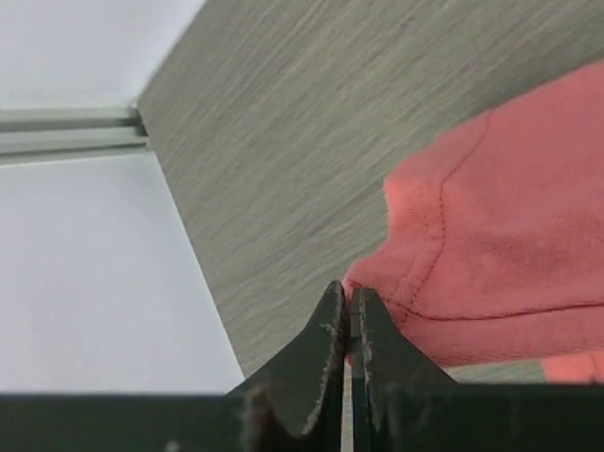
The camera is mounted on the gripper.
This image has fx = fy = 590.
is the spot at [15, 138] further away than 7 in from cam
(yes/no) yes
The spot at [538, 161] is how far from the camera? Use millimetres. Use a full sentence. The spot at [538, 161] sits 212 mm from the camera.
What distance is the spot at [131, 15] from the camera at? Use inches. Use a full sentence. The spot at [131, 15] lies at roughly 15 in from the camera.
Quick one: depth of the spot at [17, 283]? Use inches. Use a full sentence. The camera is separated from the spot at [17, 283] by 16 in.
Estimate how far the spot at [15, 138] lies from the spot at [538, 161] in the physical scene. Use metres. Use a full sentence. The spot at [538, 161] and the spot at [15, 138] sit about 0.37 m from each other.
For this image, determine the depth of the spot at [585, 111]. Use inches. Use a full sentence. Along the camera's viewing axis, the spot at [585, 111] is 8 in out.
